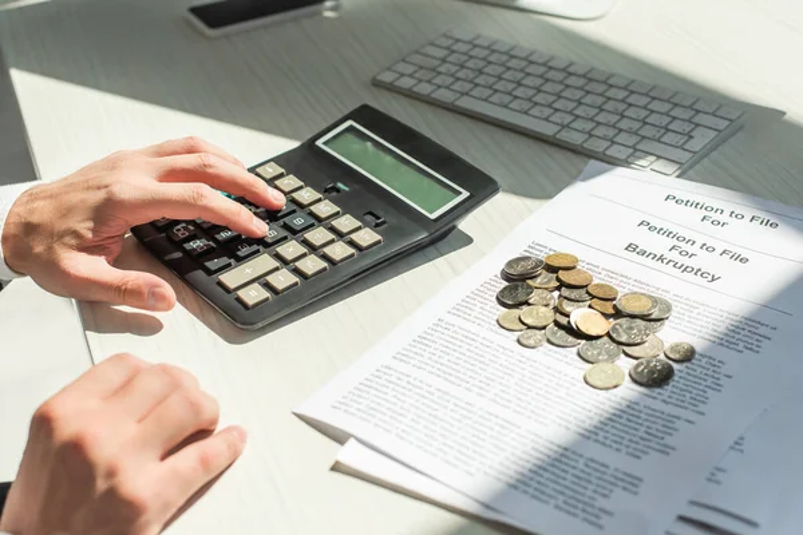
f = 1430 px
Quick one: depth of the pile of coin @ (589, 320)? Answer: about 0.840 meters
how far is it the calculator display screen @ (392, 169) to the pile of coin @ (589, 320) Answer: about 0.193 meters
In this picture, how far from the camera is the computer keyboard @ (566, 103)? Answer: about 1.066 meters
How far is the calculator display screen @ (392, 169) from me, looking through this camera? Answer: about 0.959 meters
Distance of the calculator button @ (248, 272) from the lens? Answer: about 0.881 meters
